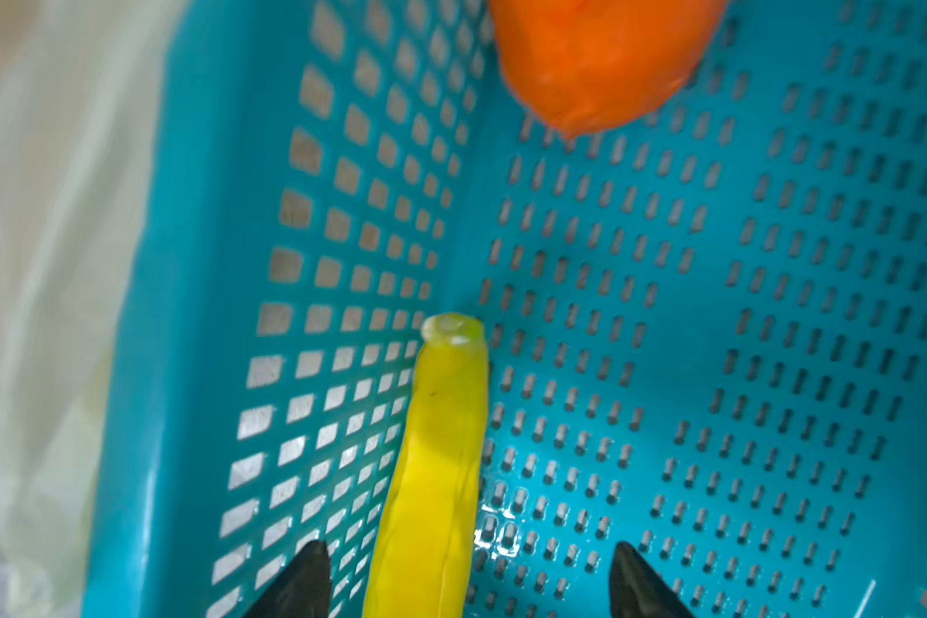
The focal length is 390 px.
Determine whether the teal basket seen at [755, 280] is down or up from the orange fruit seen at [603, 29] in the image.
down
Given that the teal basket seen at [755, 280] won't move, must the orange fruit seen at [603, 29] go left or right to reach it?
right
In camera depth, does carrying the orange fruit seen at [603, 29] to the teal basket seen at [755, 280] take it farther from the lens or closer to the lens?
farther
